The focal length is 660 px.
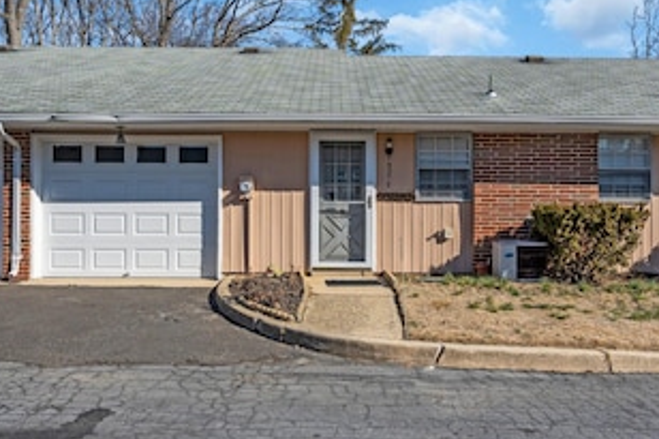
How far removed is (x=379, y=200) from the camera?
10.9 m

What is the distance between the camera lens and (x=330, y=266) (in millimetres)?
10893

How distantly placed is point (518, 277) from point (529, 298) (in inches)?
72.1

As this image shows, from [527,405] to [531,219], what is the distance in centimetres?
612

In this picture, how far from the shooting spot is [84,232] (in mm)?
10961

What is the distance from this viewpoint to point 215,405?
5.05m

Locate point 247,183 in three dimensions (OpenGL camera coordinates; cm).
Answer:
(-132, 59, -1073)

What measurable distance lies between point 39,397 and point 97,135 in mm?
6451

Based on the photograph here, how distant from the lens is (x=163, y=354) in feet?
21.7

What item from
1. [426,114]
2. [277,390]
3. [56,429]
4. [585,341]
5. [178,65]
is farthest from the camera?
[178,65]

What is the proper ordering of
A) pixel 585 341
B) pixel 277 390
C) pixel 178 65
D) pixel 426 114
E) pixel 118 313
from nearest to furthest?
pixel 277 390 < pixel 585 341 < pixel 118 313 < pixel 426 114 < pixel 178 65

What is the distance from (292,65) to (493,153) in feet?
17.6

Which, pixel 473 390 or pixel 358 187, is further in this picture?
pixel 358 187

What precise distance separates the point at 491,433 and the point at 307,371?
2044mm

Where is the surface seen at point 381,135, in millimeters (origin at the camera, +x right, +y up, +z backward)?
(872, 1375, -10870)

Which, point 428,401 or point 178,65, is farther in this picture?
point 178,65

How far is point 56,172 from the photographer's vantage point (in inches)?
430

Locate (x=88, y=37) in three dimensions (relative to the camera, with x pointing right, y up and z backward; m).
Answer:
(-10.21, 7.74, -28.31)

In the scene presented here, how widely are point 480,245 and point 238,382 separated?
613 centimetres

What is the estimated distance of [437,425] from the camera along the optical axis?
463 cm

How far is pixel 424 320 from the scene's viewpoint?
7.36m

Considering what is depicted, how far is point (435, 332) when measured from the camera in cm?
682

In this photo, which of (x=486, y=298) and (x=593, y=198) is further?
(x=593, y=198)
